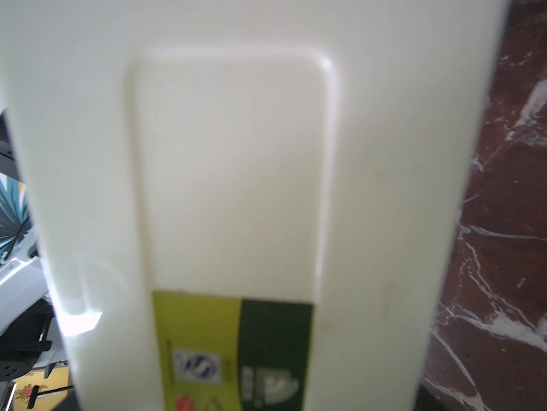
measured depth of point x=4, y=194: 0.43 m
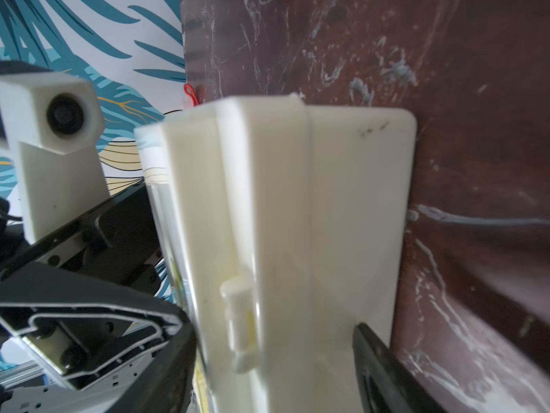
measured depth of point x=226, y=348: 0.08 m
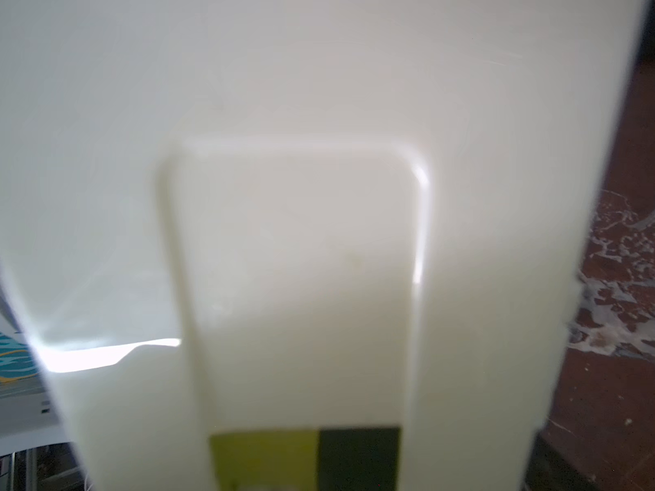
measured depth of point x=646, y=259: 0.16 m
